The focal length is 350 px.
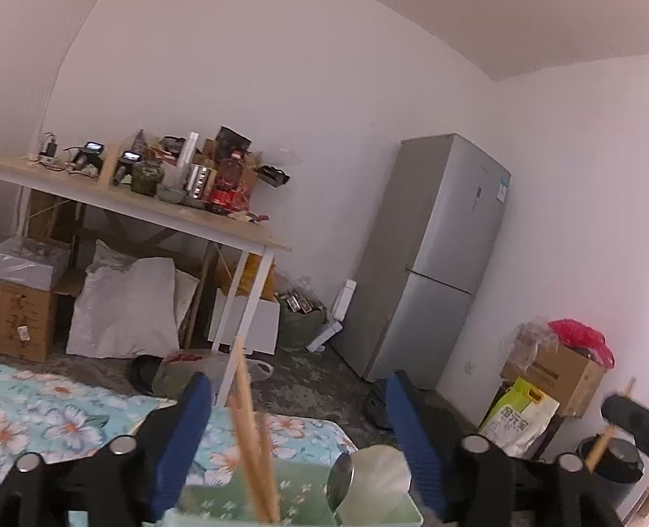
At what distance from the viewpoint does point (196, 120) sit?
1985 mm

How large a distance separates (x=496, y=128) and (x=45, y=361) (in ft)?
10.825

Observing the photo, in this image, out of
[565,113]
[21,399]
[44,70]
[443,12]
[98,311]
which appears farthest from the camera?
[443,12]

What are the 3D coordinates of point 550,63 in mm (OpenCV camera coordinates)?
(1862, -1664, 2023)

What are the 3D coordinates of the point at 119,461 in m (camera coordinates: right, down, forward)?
(-0.049, 0.047, 0.062)

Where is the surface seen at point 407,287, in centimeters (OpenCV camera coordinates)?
(48.8, 13.6, 198.1)

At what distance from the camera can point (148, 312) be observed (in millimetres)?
1368

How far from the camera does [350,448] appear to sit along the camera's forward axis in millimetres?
479

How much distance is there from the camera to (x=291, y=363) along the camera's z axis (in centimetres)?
199.5

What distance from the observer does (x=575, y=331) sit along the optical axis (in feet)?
4.288

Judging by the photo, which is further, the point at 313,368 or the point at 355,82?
the point at 355,82

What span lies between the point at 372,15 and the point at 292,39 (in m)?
0.743

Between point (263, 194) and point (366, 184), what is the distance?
0.743 meters

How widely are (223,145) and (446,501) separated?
1.898 metres

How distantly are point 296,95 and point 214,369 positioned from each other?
1.848 metres

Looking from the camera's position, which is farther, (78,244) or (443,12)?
(443,12)

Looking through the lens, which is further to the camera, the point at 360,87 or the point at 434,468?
the point at 360,87

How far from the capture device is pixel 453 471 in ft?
0.228

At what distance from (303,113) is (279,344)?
1.541 m

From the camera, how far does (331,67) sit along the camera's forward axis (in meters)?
2.208

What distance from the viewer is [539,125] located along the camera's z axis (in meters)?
2.075

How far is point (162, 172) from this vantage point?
1181 millimetres

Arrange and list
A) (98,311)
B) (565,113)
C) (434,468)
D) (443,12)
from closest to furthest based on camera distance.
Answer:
(434,468) → (98,311) → (565,113) → (443,12)
